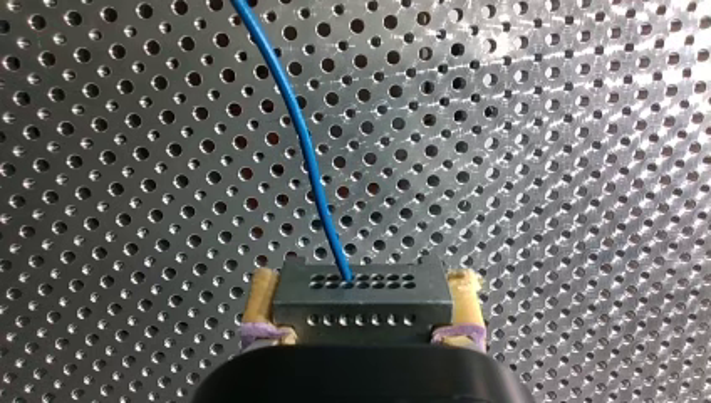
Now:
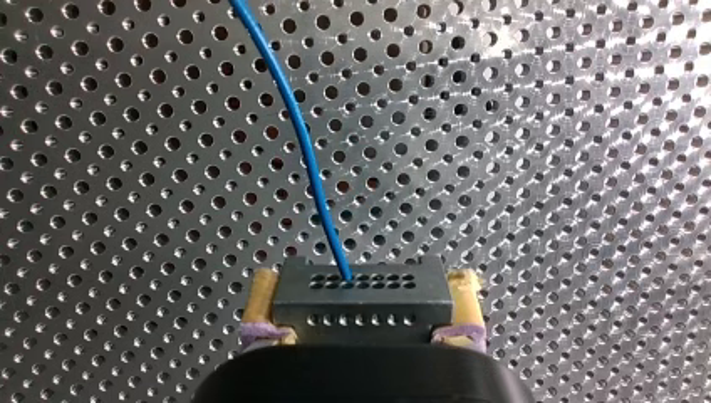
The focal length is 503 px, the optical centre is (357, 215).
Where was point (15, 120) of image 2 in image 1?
[18, 126]
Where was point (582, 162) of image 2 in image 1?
[581, 167]
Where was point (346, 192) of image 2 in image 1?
[346, 197]
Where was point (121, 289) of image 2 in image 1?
[123, 294]
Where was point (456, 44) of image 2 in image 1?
[456, 51]
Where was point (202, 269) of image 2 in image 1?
[202, 274]
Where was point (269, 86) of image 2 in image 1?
[270, 93]
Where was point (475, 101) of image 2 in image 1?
[474, 107]
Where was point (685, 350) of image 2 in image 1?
[683, 354]
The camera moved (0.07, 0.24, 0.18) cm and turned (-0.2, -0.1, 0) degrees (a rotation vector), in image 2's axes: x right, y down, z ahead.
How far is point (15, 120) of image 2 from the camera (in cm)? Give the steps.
In image 1: (18, 126)
Lens distortion: small
Without the rotation = (18, 126) rotated by (0.2, 0.1, 0) degrees = (19, 124)
Parallax in x = 19 − 15 = 4 px, too small to triangulate
Depth by eye ≈ 29.1 cm
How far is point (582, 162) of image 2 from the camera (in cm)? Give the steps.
In image 1: (581, 167)
Lens distortion: small
Without the rotation = (581, 167) rotated by (0.2, 0.1, 0) degrees = (582, 165)
Parallax in y = 165 − 162 = 3 px, too small to triangulate
Depth by eye ≈ 32.4 cm
